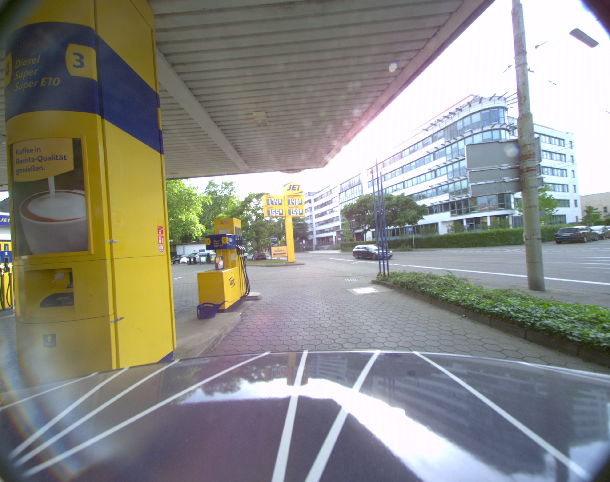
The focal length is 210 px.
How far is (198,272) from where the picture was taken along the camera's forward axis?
18597 mm

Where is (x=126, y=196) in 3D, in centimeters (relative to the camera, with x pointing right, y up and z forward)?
(-188, 49, 224)

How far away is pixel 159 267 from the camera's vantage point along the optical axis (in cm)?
254

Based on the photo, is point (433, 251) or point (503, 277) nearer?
point (503, 277)

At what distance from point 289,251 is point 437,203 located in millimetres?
30580

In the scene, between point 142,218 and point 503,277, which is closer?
point 142,218

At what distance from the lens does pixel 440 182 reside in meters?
36.6

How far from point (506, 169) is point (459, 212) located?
3869cm

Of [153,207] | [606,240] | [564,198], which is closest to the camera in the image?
[153,207]

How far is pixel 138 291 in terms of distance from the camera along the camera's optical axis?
90.4 inches

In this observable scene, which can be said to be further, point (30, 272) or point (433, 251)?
point (433, 251)

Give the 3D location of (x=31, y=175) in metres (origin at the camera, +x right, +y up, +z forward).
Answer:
(-2.23, 0.55, 1.74)

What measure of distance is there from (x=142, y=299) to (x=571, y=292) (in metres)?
10.7

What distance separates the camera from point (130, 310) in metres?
2.17

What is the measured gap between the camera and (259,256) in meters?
29.0

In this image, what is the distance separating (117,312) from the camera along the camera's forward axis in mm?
2029

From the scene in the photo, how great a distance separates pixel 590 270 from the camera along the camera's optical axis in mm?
9139

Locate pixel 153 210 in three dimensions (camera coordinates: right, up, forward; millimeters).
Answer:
(-1865, 395, 2615)

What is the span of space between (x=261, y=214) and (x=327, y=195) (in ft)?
152

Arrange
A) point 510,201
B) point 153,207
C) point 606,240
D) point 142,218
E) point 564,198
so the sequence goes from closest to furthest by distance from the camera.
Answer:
point 142,218, point 153,207, point 606,240, point 510,201, point 564,198

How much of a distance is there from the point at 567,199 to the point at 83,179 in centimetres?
6969

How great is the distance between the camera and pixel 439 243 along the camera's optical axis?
29.1 metres

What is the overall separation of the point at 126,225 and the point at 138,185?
51cm
